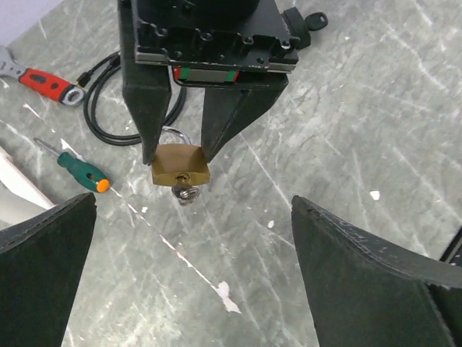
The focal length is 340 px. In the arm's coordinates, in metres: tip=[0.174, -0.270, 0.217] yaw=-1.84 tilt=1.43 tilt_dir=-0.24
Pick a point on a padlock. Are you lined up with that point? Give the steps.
Padlock: pixel (181, 167)
Going straight down, the gripper lands at: (247, 288)
Error right in the picture ≈ -0.020 m
Error up in the picture ≈ 0.045 m
Picture right, in the arm's axes = (cos(yaw), sin(yaw)) = (cos(-1.84), sin(-1.84)) = (-0.266, -0.964)
Picture up, in the arm's axes = (-sin(yaw), cos(yaw)) = (0.964, -0.266)
Move = error right * picture right + error up * picture up = -0.020 * (-0.266, -0.964) + 0.045 * (0.964, -0.266) = (0.049, 0.007) m
Goal = tip + move = (0.174, -0.270) + (0.049, 0.007) = (0.223, -0.263) m
Length of the move = sqrt(0.049^2 + 0.007^2) = 0.049 m
Lined up (within 0.02 m)? 0.049 >= 0.02, so no
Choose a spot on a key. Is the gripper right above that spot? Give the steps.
Key: pixel (187, 193)
Going straight down, the gripper lands at: (247, 288)
Error right in the picture ≈ -0.017 m
Error up in the picture ≈ 0.029 m
Picture right, in the arm's axes = (cos(yaw), sin(yaw)) = (cos(-1.84), sin(-1.84)) = (-0.266, -0.964)
Picture up, in the arm's axes = (-sin(yaw), cos(yaw)) = (0.964, -0.266)
Move = error right * picture right + error up * picture up = -0.017 * (-0.266, -0.964) + 0.029 * (0.964, -0.266) = (0.032, 0.009) m
Goal = tip + move = (0.174, -0.270) + (0.032, 0.009) = (0.206, -0.261) m
Length of the move = sqrt(0.032^2 + 0.009^2) = 0.033 m
Lined up (within 0.02 m)? 0.033 >= 0.02, so no
